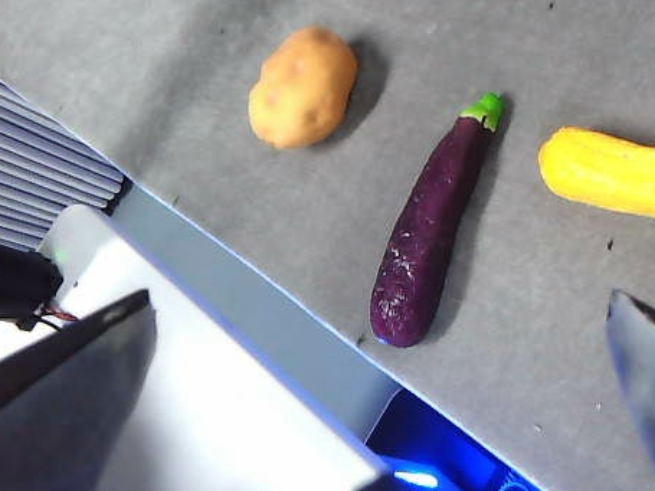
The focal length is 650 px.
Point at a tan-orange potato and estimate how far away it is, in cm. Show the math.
Pixel: (297, 102)
Opposite edges: (276, 147), (330, 32)
Size in the image = sqrt((330 - 276)^2 + (147 - 32)^2) = 127 px
True size ≈ 9.1 cm
Distance from the camera = focal length * true size / size in the image = 650 * 9.1 / 127 = 46.6 cm
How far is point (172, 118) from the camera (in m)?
0.573
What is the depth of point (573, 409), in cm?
33.8
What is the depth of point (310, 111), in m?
0.449
